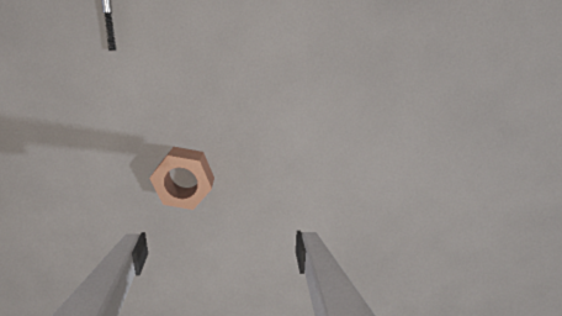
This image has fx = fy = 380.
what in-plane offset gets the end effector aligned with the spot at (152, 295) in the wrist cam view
The move is 0.059 m left and 0.107 m down.
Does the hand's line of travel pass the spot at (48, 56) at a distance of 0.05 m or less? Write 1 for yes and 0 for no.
0
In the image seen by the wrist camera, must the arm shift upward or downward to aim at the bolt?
Nudge it up.
